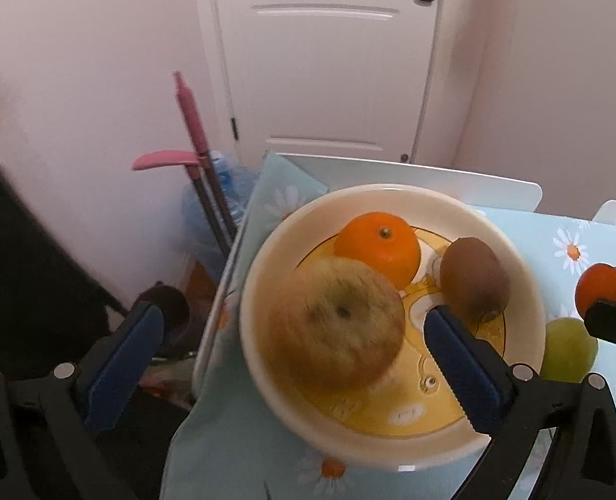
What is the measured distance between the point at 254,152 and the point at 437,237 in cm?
120.3

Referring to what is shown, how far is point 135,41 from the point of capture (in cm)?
55.1

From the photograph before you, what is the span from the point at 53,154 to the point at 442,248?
0.631 m

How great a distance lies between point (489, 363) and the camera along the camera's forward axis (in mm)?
74

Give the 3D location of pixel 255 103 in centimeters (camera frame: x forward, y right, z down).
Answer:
(110.3, -20.4, -56.8)

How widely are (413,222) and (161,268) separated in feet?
2.793

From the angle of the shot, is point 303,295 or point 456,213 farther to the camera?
point 456,213

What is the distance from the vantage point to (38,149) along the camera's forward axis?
1.221 ft

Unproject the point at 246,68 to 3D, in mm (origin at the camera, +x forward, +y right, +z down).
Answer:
(974, -223, -658)

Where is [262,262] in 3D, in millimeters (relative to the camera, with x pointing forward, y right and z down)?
(192, -28, 8)

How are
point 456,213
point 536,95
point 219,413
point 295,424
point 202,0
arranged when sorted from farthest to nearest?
1. point 202,0
2. point 536,95
3. point 456,213
4. point 219,413
5. point 295,424

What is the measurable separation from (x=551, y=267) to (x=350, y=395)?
21.5 centimetres

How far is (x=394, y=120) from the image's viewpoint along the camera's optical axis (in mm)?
1087

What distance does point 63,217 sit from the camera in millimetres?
471

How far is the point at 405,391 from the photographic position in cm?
17.0

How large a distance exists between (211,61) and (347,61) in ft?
1.625

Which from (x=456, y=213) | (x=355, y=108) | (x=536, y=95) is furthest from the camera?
(x=355, y=108)

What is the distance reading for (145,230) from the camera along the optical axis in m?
0.783

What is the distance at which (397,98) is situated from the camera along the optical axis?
1.010 metres

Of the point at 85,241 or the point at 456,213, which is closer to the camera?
the point at 456,213

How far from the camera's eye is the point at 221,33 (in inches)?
33.86

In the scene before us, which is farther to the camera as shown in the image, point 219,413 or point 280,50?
point 280,50

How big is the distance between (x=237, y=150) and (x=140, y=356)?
4.338 feet
